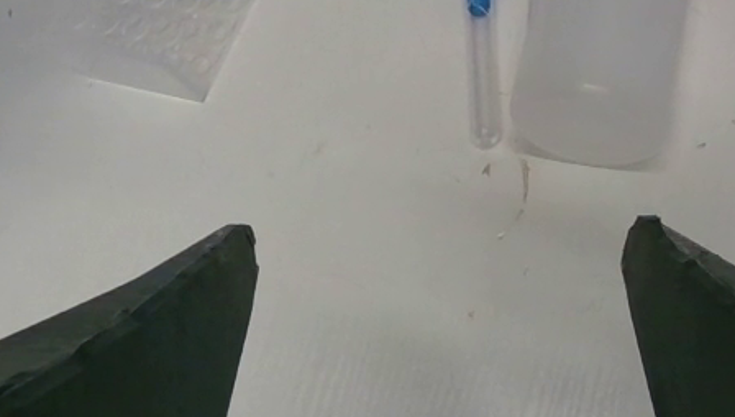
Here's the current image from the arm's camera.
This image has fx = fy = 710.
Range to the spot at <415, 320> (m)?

0.279

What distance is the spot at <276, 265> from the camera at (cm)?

30.8

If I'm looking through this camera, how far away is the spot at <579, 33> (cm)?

24.1

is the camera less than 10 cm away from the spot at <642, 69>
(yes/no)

No.

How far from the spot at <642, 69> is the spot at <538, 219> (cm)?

7.3

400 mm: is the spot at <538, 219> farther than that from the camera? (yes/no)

No.

